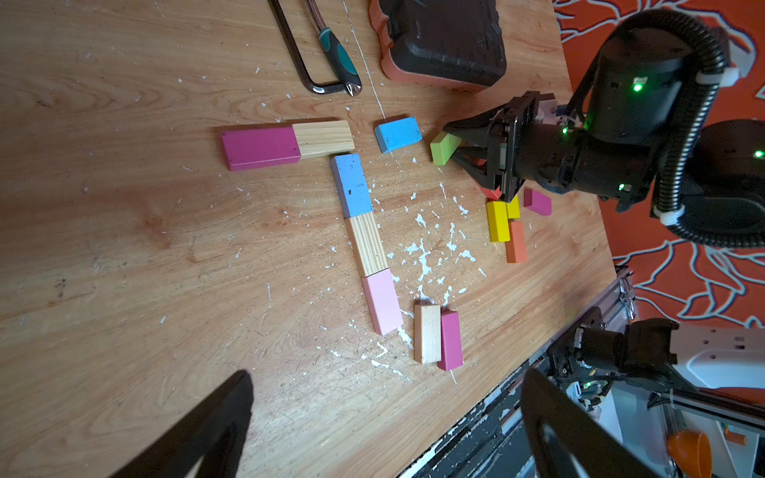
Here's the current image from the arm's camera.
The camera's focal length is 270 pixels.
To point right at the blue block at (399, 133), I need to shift 0.6 inches to the right and 1.6 inches up.
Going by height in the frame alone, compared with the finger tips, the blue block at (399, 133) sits higher.
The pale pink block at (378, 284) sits 7.3 inches from the gripper's fingertips.
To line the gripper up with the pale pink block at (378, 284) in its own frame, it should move 0.3 inches to the left and 3.4 inches down.
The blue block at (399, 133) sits 12.6 inches from the camera.
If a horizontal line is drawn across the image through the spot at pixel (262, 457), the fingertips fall above it.
